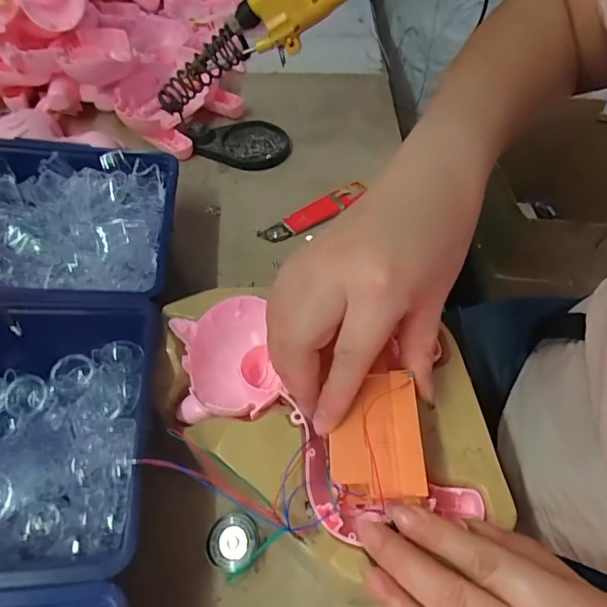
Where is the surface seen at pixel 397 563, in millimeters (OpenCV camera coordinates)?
(38, 106, 189)

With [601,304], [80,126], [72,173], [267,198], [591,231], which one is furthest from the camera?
[591,231]

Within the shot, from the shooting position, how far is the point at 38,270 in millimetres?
315

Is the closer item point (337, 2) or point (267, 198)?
point (337, 2)

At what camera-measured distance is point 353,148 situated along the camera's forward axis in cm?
44.5

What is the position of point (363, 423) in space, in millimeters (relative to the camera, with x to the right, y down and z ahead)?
(29, 57, 220)

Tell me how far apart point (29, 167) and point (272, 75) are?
291 mm

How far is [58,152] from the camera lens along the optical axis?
0.337 meters

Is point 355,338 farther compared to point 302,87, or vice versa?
point 302,87

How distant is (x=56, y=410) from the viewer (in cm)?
26.9

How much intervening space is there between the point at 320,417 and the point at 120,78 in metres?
0.366

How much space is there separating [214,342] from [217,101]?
30.0 centimetres

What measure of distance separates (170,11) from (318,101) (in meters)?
0.209

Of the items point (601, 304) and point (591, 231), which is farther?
point (591, 231)

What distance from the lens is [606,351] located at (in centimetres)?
28.2

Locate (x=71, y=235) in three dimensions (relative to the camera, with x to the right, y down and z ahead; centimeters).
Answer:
(-16.5, -4.8, 32.7)

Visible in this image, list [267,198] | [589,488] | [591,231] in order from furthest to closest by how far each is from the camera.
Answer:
[591,231] → [267,198] → [589,488]

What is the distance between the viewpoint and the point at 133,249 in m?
0.316

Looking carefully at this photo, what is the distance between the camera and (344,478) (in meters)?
0.209

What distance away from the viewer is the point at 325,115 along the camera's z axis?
1.548 ft

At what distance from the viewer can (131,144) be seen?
0.477m

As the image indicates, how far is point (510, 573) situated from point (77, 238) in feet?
1.048

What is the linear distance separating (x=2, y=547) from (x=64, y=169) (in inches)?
9.72
